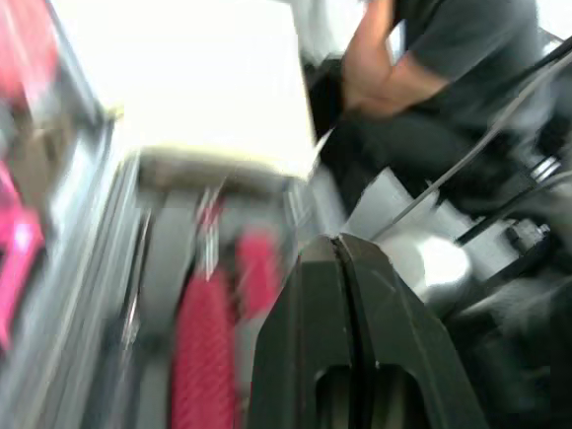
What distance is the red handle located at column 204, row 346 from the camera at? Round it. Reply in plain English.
Along the camera's viewing axis, the red handle located at column 204, row 346 is 15 centimeters out.

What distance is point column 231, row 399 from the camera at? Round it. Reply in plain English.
Along the camera's viewing axis, point column 231, row 399 is 14 centimeters out.

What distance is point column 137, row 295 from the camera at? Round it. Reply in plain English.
Along the camera's viewing axis, point column 137, row 295 is 16 centimeters out.

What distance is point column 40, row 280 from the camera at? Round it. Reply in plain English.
Along the camera's viewing axis, point column 40, row 280 is 14 centimeters out.

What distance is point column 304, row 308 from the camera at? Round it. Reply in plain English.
Along the camera's viewing axis, point column 304, row 308 is 7 centimeters out.

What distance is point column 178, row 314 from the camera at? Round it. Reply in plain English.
Along the camera's viewing axis, point column 178, row 314 is 16 centimeters out.

